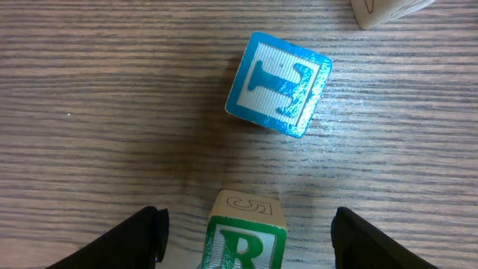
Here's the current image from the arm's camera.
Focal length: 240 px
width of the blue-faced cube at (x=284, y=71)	3.1 centimeters
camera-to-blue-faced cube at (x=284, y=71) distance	8.6 centimeters
